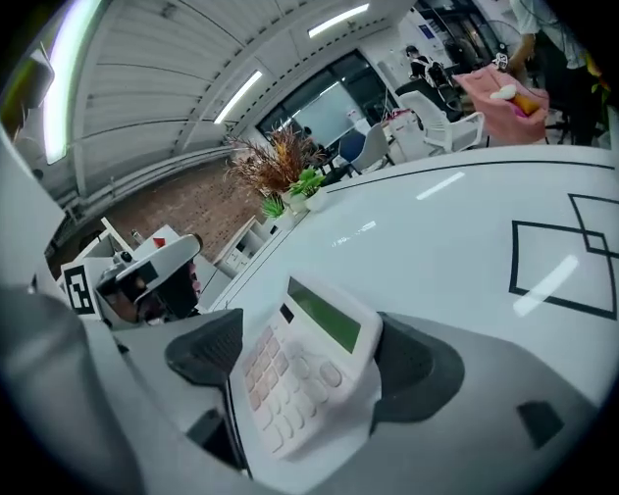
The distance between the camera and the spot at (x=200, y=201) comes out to 244.2 cm.
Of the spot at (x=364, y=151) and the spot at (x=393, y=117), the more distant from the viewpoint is the spot at (x=393, y=117).
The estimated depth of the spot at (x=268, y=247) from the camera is 43.4 cm.
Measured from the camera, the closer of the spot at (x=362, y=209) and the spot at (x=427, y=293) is the spot at (x=427, y=293).
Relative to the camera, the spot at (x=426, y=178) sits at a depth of 17.1 cm.
